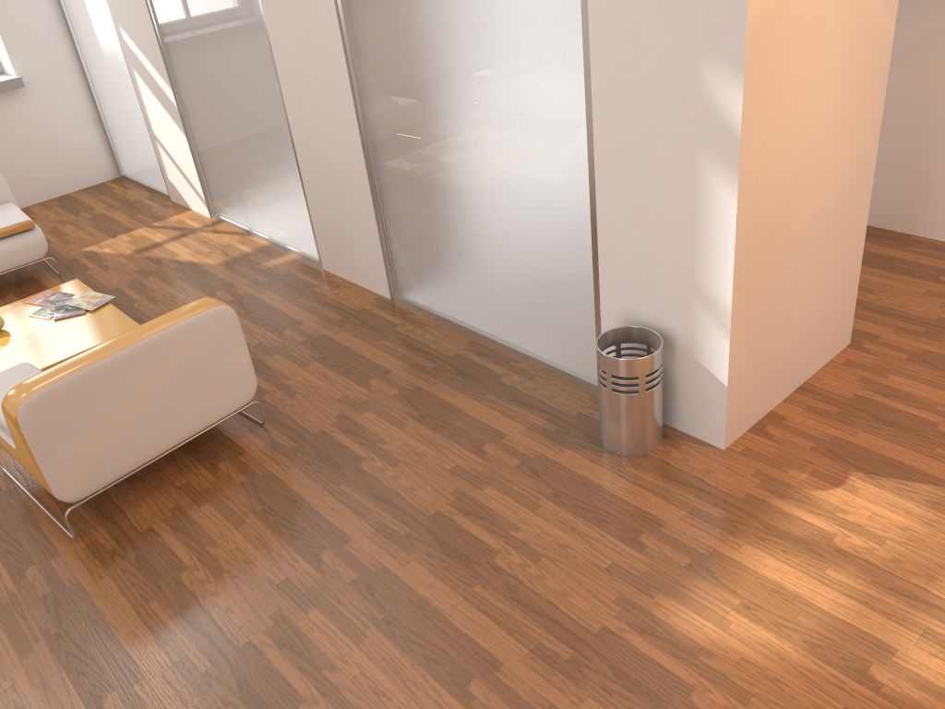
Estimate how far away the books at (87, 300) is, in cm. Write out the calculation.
Edges: (66, 303), (114, 297)
True span ≈ 27.9 cm
Span in the image = √((114 − 66)² + (303 − 297)²) = 48 px
Focal length ≈ 820 px
Depth = focal length × true span / span in the image = 820 × 27.9 / 48 = 476.6 cm
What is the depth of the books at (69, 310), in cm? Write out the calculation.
Edges: (53, 318), (85, 310)
True span ≈ 18.7 cm
Span in the image = √((85 − 53)² + (318 − 310)²) = 33 px
Depth = focal length × true span / span in the image = 820 × 18.7 / 33 = 464.7 cm
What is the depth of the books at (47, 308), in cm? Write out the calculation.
Edges: (30, 317), (68, 299)
True span ≈ 23.9 cm
Span in the image = √((68 − 30)² + (317 − 299)²) = 42 px
Depth = focal length × true span / span in the image = 820 × 23.9 / 42 = 466.6 cm
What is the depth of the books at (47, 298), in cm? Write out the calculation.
Edges: (26, 300), (75, 294)
True span ≈ 28.6 cm
Span in the image = √((75 − 26)² + (300 − 294)²) = 49 px
Depth = focal length × true span / span in the image = 820 × 28.6 / 49 = 478.6 cm
